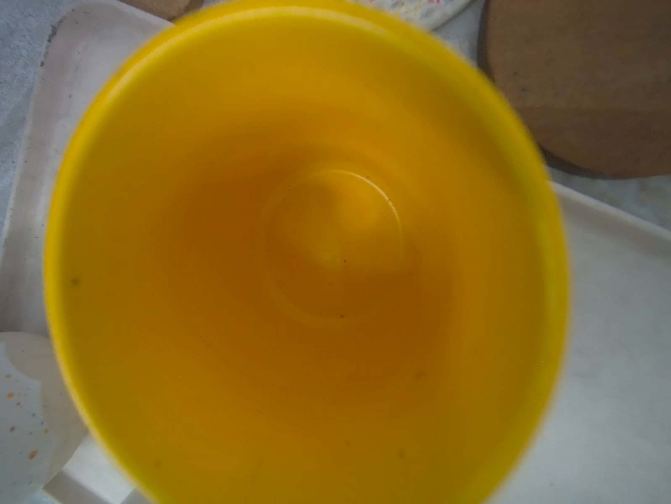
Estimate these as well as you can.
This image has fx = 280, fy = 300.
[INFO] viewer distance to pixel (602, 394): 13cm.
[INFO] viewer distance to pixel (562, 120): 12cm.
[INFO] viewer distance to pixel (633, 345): 13cm.
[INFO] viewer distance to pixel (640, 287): 13cm.
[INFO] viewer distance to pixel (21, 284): 16cm.
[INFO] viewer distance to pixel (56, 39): 13cm.
